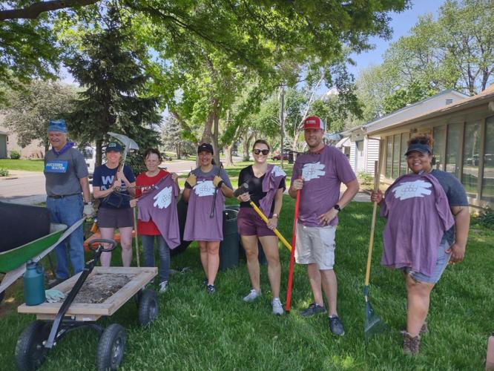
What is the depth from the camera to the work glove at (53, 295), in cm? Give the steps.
Opposite edges: (45, 295), (65, 295)
Real span across the view ≈ 17.0 cm
Apparent span = 65 - 45 = 20 px
Focal length ≈ 350 px
Depth = focal length × real span / apparent span = 350 × 17.0 / 20 = 297.5 cm
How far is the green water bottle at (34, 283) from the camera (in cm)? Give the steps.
Opposite edges: (33, 261), (35, 305)
Real span across the view ≈ 34.5 cm
Apparent span = √((35 - 33)² + (305 - 261)²) = 44 px
Depth = focal length × real span / apparent span = 350 × 34.5 / 44 = 274.4 cm
